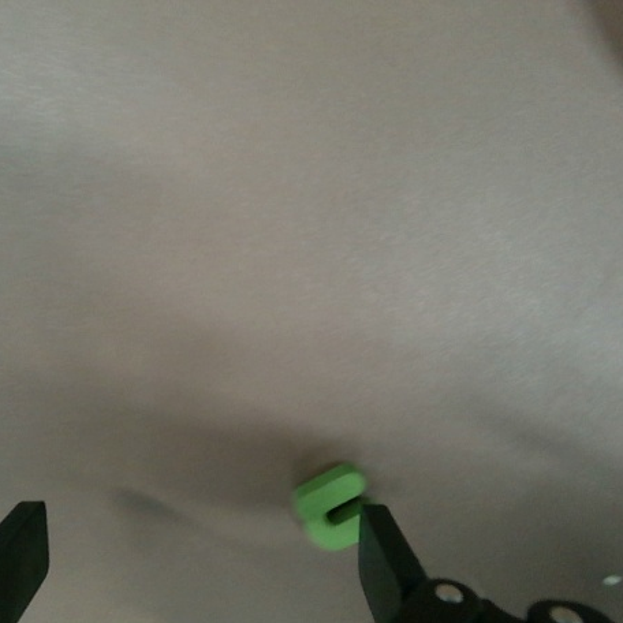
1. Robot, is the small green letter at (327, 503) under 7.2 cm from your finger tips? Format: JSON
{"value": true}
